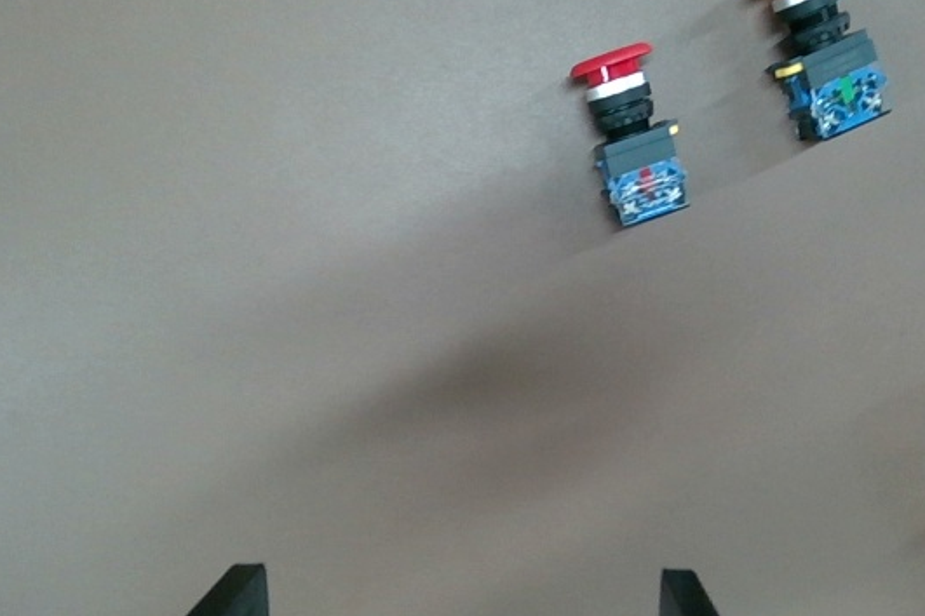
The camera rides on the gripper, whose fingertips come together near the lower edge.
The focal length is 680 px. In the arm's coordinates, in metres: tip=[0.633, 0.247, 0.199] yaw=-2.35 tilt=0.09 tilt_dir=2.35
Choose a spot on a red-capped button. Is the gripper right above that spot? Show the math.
Red-capped button: pixel (621, 61)
Where the gripper would land: (491, 376)
Offset right in the picture ≈ 0.061 m
Offset up in the picture ≈ 0.153 m
Picture right, in the arm's axes = (cos(yaw), sin(yaw)) = (cos(-2.35), sin(-2.35)) = (-0.703, -0.711)
Picture up, in the arm's axes = (-sin(yaw), cos(yaw)) = (0.711, -0.703)
Move = offset right × picture right + offset up × picture up = 0.061 × (-0.703, -0.711) + 0.153 × (0.711, -0.703) = (0.066, -0.151) m
Target = tip + move = (0.633, 0.247) + (0.066, -0.151) = (0.699, 0.096) m
Length of the move = √(0.066² + (-0.151)²) = 0.165 m
Lined up (within 0.02 m)? 0.165 ≥ 0.02, so no
